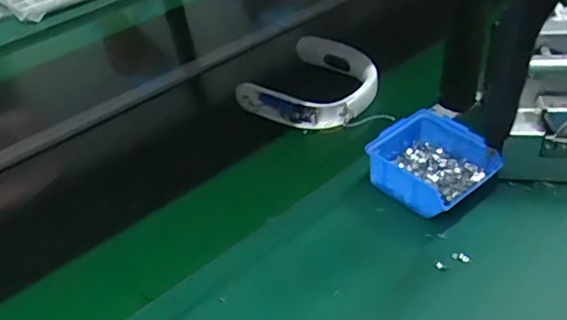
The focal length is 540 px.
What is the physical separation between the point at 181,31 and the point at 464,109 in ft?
3.178

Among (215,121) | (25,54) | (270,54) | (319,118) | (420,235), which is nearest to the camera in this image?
(420,235)

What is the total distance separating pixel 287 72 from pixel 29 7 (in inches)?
28.36

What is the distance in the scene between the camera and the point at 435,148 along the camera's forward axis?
80.3 centimetres

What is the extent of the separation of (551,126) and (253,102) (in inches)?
18.12

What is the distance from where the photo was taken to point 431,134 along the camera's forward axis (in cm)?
80.6

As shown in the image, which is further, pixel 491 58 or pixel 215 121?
pixel 215 121

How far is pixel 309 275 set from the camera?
678 mm

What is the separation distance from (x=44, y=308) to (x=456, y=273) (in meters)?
0.726

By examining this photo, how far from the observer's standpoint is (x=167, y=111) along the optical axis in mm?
1382

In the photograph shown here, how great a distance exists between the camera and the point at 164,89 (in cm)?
140.2

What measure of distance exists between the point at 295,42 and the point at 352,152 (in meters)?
0.268

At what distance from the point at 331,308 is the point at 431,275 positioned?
0.423 ft

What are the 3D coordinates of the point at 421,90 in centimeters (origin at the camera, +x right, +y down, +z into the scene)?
(25.8, -13.0, 100.9)

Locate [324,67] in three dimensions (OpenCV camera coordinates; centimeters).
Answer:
(8.1, -18.2, 106.4)

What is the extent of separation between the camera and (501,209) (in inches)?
28.84

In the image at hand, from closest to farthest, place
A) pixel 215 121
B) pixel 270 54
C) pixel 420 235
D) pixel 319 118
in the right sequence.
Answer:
pixel 420 235 → pixel 319 118 → pixel 270 54 → pixel 215 121

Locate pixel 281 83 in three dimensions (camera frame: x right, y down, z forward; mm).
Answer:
(-5, -175, 1230)

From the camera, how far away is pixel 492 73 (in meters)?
0.799

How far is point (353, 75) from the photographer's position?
102.0cm

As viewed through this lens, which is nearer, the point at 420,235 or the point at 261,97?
the point at 420,235

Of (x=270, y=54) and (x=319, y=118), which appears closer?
(x=319, y=118)

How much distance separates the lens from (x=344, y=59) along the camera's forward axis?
1.020 metres
